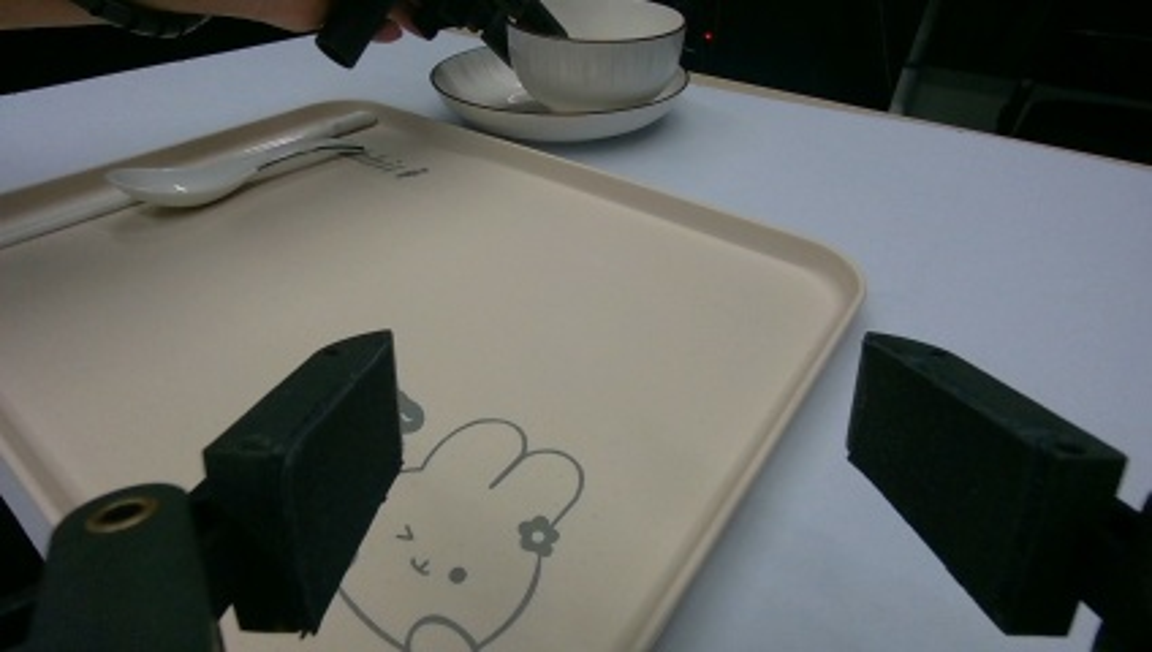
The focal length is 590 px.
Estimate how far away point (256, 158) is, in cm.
35.5
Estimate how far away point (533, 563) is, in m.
0.158
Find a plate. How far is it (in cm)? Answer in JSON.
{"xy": [561, 129], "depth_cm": 36.0}
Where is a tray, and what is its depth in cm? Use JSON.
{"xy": [618, 321], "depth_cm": 24.1}
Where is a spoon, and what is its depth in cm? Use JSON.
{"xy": [186, 186], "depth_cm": 31.1}
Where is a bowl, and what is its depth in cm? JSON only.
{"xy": [601, 69], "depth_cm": 35.0}
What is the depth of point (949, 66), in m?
1.647
